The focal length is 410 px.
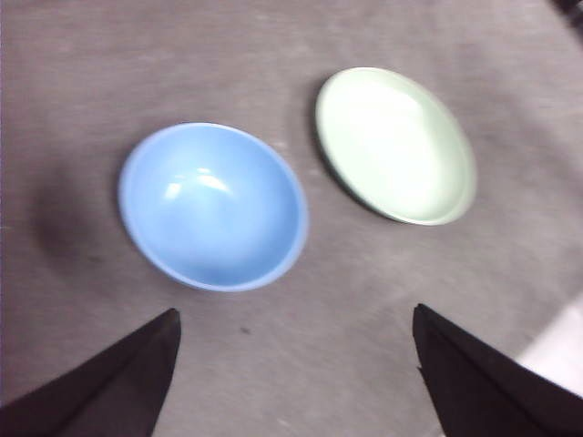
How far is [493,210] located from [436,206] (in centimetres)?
10.0

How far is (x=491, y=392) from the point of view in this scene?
0.262ft

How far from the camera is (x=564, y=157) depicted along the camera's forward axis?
637 millimetres

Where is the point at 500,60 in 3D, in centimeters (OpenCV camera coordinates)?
(32.7, -25.7, 67.3)

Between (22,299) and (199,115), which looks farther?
(199,115)

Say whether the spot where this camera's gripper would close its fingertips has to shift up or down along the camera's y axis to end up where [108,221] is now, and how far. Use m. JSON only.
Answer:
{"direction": "up", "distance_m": 0.028}

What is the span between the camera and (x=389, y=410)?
0.356 m

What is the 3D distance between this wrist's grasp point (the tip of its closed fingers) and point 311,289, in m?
0.252

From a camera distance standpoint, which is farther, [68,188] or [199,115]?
[199,115]

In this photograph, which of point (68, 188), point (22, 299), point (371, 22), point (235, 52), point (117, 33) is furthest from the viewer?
point (371, 22)

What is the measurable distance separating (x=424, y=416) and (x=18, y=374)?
1.039ft

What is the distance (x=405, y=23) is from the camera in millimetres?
606

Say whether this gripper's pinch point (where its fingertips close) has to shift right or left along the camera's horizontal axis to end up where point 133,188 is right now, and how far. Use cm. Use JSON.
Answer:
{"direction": "left", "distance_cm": 11.9}

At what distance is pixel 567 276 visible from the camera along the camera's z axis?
0.526 meters

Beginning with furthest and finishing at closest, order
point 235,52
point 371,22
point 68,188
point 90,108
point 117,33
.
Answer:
point 371,22, point 235,52, point 117,33, point 90,108, point 68,188

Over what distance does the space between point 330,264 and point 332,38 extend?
303 millimetres

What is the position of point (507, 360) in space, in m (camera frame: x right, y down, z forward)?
(0.044, 0.030, 0.088)

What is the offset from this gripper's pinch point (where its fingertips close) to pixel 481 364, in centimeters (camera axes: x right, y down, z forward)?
(3.7, 0.1, -3.7)

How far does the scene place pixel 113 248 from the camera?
319 mm

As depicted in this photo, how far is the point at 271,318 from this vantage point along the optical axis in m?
0.348

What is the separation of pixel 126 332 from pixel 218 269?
0.078 meters

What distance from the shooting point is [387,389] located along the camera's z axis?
363 millimetres

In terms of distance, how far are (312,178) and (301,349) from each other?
6.68 inches

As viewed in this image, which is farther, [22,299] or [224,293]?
[224,293]

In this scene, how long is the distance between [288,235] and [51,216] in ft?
0.585

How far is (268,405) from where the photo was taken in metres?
0.317

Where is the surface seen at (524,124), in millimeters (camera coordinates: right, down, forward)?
(340, -143, 627)
